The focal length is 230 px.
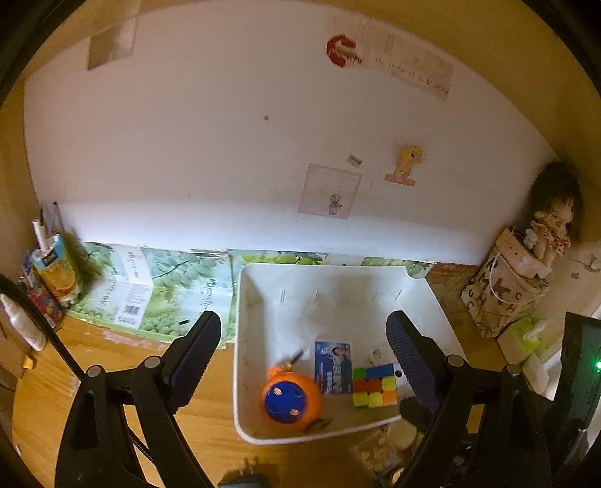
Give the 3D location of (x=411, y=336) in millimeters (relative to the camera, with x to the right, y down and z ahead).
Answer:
(47, 37, 86)

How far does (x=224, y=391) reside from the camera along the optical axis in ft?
0.840

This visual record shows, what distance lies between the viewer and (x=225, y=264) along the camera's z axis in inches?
13.41

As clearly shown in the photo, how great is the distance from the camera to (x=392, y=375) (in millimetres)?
238

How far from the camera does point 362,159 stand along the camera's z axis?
262 millimetres

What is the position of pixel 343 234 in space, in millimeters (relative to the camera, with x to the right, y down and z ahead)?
(62, -24, 331)

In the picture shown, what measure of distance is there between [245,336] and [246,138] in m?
0.255

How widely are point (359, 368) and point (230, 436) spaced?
189 mm

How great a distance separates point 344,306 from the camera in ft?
1.325

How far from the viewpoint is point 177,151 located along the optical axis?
230mm

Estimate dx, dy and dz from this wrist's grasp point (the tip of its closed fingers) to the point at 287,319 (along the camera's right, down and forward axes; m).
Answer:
(-0.022, 0.077, 0.233)

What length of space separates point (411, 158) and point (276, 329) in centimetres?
31.4

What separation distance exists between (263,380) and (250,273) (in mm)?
157

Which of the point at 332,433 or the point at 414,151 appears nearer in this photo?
the point at 332,433

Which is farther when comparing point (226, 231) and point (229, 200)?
point (226, 231)

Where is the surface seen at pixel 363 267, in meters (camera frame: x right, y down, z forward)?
(0.101, 0.026, 0.366)

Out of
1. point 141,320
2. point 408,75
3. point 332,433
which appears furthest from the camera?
point 141,320

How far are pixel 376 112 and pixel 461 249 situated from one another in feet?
1.058

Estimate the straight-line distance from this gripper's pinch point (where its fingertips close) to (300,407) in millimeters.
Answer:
174

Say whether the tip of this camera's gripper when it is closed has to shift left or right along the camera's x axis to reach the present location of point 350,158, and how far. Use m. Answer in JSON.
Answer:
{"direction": "right", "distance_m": 0.061}

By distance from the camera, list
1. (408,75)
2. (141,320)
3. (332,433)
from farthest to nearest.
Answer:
(141,320) > (408,75) > (332,433)

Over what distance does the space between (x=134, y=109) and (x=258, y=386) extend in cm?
38.7

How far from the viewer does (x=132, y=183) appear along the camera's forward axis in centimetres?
24.2

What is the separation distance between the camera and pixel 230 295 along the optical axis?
14.97 inches

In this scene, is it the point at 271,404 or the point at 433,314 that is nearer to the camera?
the point at 271,404

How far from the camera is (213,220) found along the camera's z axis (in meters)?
0.296

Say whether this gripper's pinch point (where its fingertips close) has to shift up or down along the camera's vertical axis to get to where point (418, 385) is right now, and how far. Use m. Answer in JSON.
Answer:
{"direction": "down", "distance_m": 0.018}
